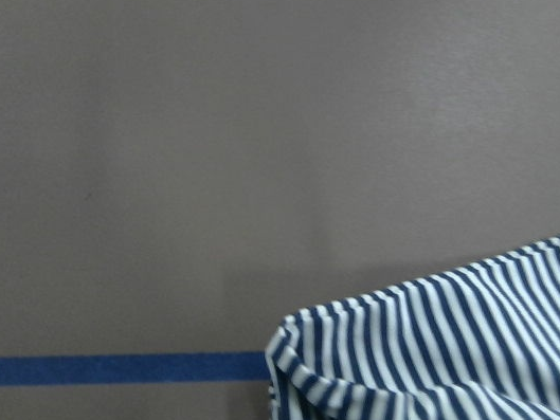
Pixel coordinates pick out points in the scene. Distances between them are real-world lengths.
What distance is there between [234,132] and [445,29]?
10.1 cm

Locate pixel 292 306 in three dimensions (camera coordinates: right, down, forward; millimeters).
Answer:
(5, 35, 178)

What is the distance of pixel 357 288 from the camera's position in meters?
0.179

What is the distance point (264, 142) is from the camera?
7.71 inches

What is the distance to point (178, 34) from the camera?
0.209 m

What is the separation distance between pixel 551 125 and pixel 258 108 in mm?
118

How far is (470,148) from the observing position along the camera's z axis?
193 mm

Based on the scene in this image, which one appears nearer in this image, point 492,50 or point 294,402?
point 294,402

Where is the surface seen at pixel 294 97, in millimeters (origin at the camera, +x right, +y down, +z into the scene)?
(6, -46, 201)

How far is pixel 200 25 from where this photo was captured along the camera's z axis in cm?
21.0

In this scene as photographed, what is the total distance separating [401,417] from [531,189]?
9.9 cm

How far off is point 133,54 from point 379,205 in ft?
0.394

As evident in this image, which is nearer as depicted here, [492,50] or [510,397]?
[510,397]

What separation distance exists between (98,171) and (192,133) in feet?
0.128

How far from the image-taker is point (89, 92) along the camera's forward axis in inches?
8.02

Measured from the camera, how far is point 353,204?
188 mm

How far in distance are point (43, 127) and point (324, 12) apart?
126 mm

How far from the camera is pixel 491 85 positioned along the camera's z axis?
0.656 feet

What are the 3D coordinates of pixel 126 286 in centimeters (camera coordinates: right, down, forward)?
(-5.6, 2.8, 18.3)

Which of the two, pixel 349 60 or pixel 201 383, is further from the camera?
pixel 349 60

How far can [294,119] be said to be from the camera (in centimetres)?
19.8
